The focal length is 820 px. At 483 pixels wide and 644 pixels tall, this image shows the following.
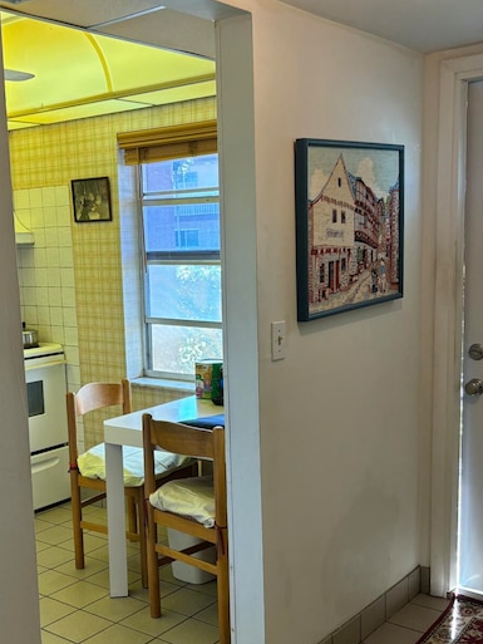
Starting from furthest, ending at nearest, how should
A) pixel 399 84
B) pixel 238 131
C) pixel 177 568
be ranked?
pixel 177 568 → pixel 399 84 → pixel 238 131

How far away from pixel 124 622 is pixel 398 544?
1.14 metres

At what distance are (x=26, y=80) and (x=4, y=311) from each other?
2500 millimetres

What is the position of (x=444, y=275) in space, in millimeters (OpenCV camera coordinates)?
(795, -180, 3310)

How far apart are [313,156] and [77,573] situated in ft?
7.30

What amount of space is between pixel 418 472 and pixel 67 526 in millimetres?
1945

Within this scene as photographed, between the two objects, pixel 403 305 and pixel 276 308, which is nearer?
pixel 276 308

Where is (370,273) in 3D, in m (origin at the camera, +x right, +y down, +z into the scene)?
(0.45, -0.17, 2.93)

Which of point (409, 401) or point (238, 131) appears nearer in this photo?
point (238, 131)

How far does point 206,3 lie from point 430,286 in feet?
5.18

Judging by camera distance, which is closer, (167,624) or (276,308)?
(276,308)

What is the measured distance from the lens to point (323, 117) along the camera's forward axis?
8.84 feet

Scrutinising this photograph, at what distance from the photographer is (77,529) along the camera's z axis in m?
3.70

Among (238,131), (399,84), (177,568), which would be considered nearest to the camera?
(238,131)

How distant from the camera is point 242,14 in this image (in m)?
2.35

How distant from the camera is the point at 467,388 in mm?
3354

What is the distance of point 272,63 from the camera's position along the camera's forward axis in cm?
245

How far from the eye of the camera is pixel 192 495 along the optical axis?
3229 millimetres

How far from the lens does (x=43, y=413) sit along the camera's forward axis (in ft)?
15.1

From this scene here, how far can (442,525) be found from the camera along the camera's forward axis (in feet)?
11.2

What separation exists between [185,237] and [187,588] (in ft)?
5.97

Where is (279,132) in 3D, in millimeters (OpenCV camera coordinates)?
(109, -560, 2482)

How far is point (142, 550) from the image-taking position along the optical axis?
3.46 m
